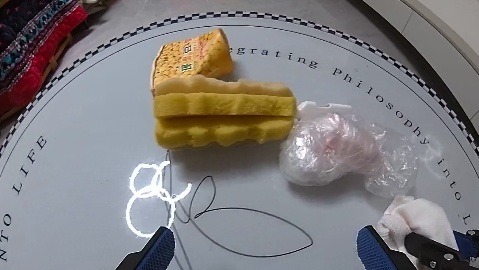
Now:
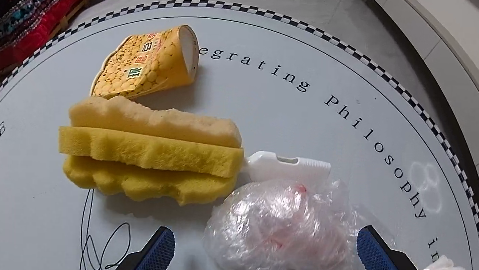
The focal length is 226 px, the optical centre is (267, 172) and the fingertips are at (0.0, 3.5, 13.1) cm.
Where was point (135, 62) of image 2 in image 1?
[183, 60]
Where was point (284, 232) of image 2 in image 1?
[336, 139]
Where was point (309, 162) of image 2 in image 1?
[337, 105]
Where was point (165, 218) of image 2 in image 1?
[242, 164]
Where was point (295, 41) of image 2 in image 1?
[296, 33]
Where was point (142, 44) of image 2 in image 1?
[180, 48]
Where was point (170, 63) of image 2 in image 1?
[219, 55]
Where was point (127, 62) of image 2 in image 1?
[175, 62]
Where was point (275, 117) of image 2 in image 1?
[301, 87]
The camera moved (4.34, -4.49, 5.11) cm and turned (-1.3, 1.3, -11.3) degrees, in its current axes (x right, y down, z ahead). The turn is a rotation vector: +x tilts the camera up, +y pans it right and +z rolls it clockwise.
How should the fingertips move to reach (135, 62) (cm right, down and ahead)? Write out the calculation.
Same point in image 1: (183, 60)
Lens distortion: too large to triangulate
Depth by eye ≈ 15.3 cm
Right of the camera ≈ -11.2 cm
Down from the camera ≈ -9.3 cm
Offset = (right, down, depth) - fingertips = (-11.2, -9.3, 15.3) - (0.0, 3.5, 13.1) = (-11.2, -12.8, 2.2) cm
Between the fingers? no
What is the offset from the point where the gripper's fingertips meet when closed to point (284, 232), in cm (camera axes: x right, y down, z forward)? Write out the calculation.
Same point in image 1: (336, 139)
Lens distortion: small
Without the rotation = (336, 139) rotated by (1.3, -1.3, 11.3) degrees = (336, 148)
Parallax in y = 148 - 232 = -84 px
Pixels from centre = 148 - 172 = -24 px
Depth = (focal length · move down - pixels from centre · move ahead) / parallax = (226 · (-4.49) - (-24) · 5.11) / (-84) = (-1014.74 - (-122.64)) / (-84) = -892.1 / (-84) = 10.6 cm
Right of the camera = (x - centre x) · depth / focal length = (284 - 267) · 10.6 / 226 = 0.8 cm
Down from the camera = (y - centre y) · depth / focal length = (232 - 172) · 10.6 / 226 = 2.8 cm
Offset = (right, down, depth) - fingertips = (0.8, 2.8, 10.6) - (0.0, 3.5, 13.1) = (0.8, -0.7, -2.5) cm
Between the fingers? maybe
